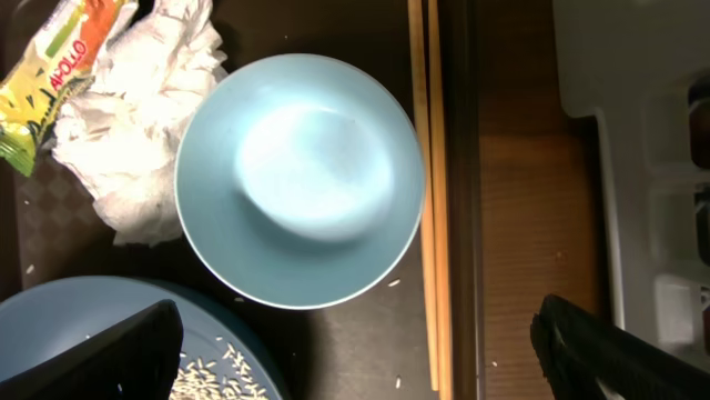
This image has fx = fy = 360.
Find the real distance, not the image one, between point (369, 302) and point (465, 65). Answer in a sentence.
The vector from point (369, 302) to point (465, 65) has a length of 15.1 cm.
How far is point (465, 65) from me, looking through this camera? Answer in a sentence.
The distance between the lens and point (465, 65) is 20.9 cm.
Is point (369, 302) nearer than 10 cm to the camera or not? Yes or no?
no
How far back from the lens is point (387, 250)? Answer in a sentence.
As far as I can tell, point (387, 250) is 19.4 cm from the camera.
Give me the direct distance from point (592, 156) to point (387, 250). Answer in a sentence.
The real-world distance between point (592, 156) and point (387, 250) is approximately 13.3 cm.
